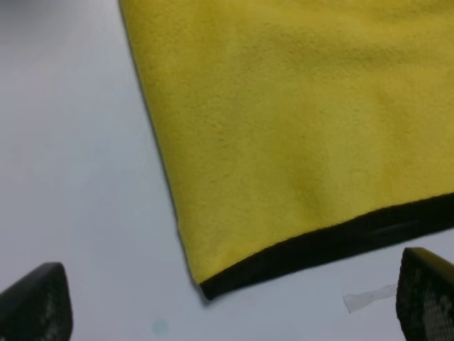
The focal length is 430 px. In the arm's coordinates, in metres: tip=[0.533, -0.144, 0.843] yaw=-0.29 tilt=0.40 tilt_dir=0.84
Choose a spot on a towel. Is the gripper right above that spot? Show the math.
Towel: at (303, 113)
Where the gripper would land: (202, 230)
Error right in the image ≈ 0.054 m
Error up in the image ≈ 0.058 m
Image right, in the arm's axes = (cos(yaw), sin(yaw)) = (cos(-0.29), sin(-0.29)) = (0.958, -0.286)
Image up, in the arm's axes = (-sin(yaw), cos(yaw)) = (0.286, 0.958)
Move = error right × image right + error up × image up = 0.054 × (0.958, -0.286) + 0.058 × (0.286, 0.958) = (0.068, 0.040) m
Target = tip + move = (0.533, -0.144) + (0.068, 0.040) = (0.601, -0.104) m
Length of the move = √(0.068² + 0.040²) = 0.079 m
Lined up (within 0.02 m)? 0.079 ≥ 0.02, so no
